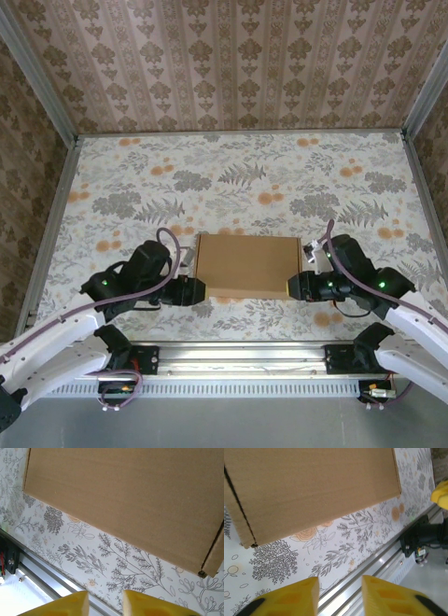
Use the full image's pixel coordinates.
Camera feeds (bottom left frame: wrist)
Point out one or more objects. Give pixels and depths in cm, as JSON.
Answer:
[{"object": "paper box", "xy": [137, 490], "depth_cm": 15.3}]

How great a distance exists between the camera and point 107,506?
17.1 cm

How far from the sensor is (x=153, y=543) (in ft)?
0.479

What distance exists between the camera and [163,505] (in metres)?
0.140

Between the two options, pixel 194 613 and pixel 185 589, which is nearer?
pixel 194 613

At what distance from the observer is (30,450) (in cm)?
25.1

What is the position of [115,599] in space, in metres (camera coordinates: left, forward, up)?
(-0.005, 0.232, -0.093)

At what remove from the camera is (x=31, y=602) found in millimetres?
357

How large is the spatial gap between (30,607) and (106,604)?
0.219 meters

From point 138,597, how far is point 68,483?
167mm

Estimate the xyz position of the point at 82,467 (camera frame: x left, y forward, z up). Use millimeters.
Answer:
(33, 189, 73)

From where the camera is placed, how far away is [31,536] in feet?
1.153

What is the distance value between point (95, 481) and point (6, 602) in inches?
17.25

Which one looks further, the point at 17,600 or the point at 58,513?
the point at 17,600

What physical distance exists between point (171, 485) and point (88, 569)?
0.576 feet

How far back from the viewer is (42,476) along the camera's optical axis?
0.767ft

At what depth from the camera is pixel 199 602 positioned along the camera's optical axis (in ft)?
0.564

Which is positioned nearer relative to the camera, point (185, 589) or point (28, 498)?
point (185, 589)
